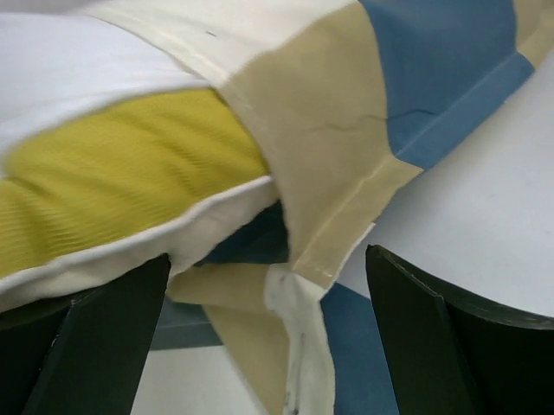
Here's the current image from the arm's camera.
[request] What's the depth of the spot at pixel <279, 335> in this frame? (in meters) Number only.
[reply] 0.254
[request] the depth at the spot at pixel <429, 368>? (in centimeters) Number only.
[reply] 8.6
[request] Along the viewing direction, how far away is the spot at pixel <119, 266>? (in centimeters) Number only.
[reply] 10.4
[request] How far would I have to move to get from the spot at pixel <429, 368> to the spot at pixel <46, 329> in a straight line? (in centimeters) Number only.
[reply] 9.1
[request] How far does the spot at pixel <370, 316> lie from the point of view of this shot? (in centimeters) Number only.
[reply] 25.4
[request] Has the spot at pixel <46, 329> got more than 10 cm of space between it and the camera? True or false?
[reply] false
